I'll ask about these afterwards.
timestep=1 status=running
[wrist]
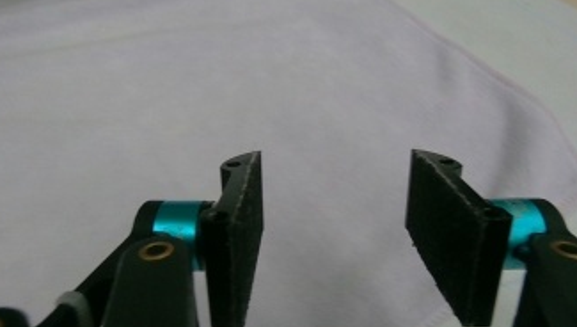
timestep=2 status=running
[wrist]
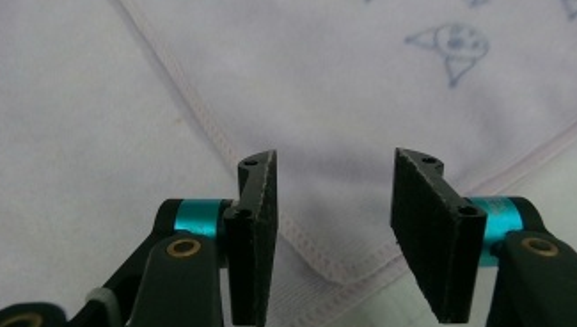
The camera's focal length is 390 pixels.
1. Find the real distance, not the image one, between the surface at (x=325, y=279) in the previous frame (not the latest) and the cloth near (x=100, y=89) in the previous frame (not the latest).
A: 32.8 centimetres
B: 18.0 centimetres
B
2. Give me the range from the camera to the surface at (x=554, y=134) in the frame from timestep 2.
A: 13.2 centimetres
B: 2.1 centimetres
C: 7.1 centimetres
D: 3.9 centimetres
A
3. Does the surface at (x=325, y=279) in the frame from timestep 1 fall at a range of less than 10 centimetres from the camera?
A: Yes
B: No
B
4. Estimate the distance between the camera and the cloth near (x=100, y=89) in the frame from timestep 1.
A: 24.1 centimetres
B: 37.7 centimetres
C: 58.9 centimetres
A
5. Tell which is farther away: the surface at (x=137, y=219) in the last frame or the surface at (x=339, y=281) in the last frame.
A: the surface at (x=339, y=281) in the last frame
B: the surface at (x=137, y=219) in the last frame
B
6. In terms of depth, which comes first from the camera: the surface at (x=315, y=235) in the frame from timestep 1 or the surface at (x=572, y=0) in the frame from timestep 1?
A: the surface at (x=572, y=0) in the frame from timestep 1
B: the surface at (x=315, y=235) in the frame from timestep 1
B
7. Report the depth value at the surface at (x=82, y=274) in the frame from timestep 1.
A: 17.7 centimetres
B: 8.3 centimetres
A
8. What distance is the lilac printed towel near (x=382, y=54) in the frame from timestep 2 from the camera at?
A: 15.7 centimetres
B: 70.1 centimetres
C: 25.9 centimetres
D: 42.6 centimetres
A
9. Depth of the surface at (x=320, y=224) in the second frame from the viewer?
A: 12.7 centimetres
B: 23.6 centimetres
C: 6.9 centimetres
A
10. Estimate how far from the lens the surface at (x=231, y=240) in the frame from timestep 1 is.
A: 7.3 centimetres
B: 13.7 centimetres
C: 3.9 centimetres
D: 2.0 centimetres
A
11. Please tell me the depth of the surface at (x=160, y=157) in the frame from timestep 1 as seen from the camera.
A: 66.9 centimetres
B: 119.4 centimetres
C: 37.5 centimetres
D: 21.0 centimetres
D
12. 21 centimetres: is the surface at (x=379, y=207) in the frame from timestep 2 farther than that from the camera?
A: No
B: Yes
A
